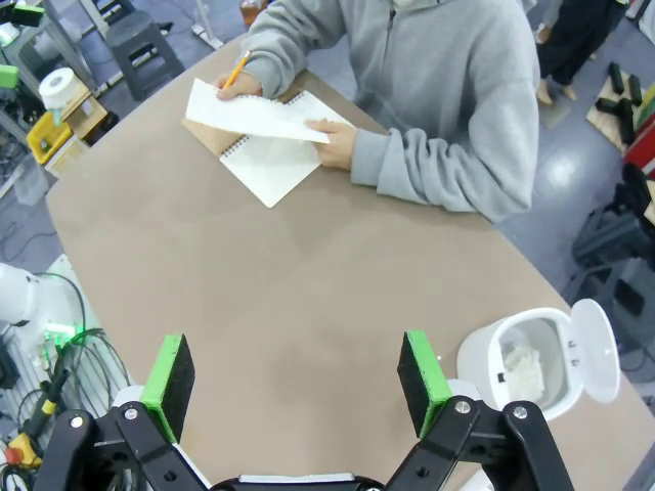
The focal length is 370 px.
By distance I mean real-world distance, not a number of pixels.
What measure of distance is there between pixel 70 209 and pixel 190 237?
306 mm

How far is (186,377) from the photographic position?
129 millimetres

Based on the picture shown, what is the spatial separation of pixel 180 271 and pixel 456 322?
0.435 meters

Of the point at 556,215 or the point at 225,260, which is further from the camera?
the point at 556,215

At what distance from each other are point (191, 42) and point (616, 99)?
2.648 m

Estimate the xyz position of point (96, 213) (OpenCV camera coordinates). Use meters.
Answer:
(-0.441, -0.078, 0.615)

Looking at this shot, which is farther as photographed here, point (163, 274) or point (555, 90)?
point (555, 90)

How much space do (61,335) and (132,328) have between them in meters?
0.271

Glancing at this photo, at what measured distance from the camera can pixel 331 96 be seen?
0.655 meters

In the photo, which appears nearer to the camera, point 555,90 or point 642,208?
point 642,208

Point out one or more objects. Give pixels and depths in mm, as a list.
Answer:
- table (257, 287): 552 mm

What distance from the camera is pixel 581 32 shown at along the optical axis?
112.8 cm

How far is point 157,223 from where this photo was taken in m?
0.598

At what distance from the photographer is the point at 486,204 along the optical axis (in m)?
0.526

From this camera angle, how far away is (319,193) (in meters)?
0.593

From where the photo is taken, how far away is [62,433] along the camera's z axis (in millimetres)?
73

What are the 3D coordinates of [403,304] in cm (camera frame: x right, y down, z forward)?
(11.1, 7.3, 53.0)

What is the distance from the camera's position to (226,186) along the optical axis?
23.95 inches
